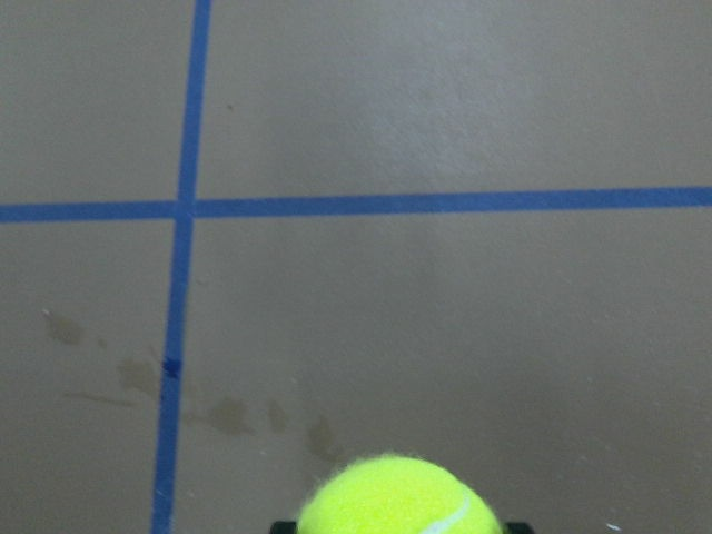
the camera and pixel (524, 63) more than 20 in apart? no
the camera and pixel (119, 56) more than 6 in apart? yes
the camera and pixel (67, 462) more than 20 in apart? no
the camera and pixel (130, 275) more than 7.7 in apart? yes
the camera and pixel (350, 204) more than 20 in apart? no
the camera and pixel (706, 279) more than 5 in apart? yes
